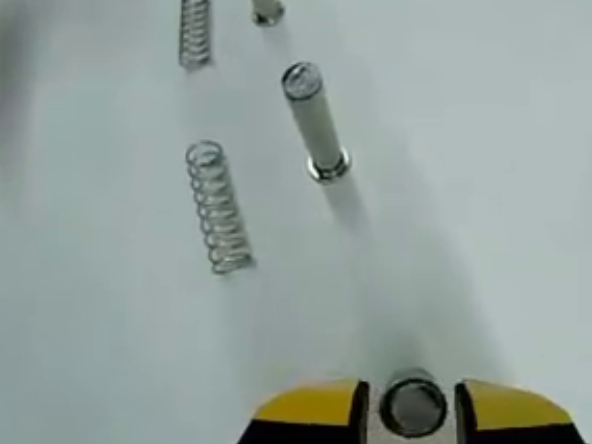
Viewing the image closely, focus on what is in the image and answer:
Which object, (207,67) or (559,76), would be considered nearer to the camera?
(559,76)

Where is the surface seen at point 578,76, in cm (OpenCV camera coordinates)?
(13.4, -7.2, 17.4)

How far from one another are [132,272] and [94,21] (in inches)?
7.23

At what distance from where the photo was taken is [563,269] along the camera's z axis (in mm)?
143

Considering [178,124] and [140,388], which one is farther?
[178,124]

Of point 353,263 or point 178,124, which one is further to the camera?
point 178,124

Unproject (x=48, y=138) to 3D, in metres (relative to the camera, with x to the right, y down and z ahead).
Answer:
(-0.144, -0.045, 0.222)

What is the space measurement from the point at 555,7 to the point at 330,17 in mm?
126

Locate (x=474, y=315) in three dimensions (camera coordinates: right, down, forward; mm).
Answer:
(62, 34, 145)

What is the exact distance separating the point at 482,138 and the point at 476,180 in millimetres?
21

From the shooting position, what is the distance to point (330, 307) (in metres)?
0.157

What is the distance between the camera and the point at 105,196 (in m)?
0.196

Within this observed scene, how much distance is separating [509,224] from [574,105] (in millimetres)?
72

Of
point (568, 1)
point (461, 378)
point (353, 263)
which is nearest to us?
point (461, 378)

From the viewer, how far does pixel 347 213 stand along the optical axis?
0.169 metres

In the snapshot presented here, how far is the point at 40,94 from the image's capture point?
0.784ft

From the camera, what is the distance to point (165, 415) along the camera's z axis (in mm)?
153

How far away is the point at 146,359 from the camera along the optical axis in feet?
0.533

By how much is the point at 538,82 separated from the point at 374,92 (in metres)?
0.079

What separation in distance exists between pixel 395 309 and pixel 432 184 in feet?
0.171

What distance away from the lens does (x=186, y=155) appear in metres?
0.195

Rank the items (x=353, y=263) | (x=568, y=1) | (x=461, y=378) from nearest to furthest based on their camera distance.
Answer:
(x=461, y=378) → (x=353, y=263) → (x=568, y=1)

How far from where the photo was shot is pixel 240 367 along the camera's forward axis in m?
0.155
